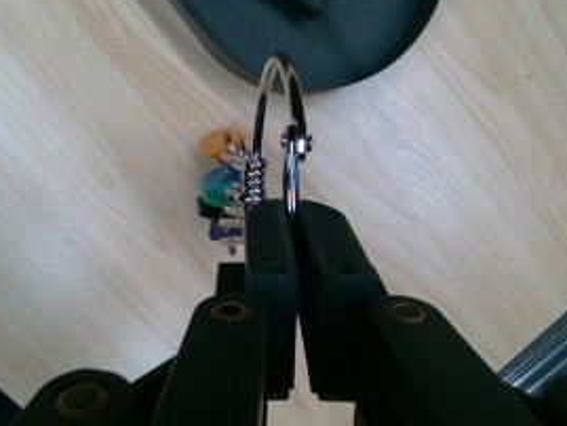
Input: In this image, which is closer: the point at (24, 338) or the point at (435, 211)?
Output: I'd say the point at (24, 338).
Input: Compute the depth of the point at (359, 216) in camera coordinates.
Output: It's 0.303m away.
Input: Determine whether the point at (176, 15) is positioned farther from the camera than the point at (420, 218). (yes/no)
Output: no
Input: nearer the camera? the point at (57, 68) or the point at (561, 249)
Output: The point at (57, 68).
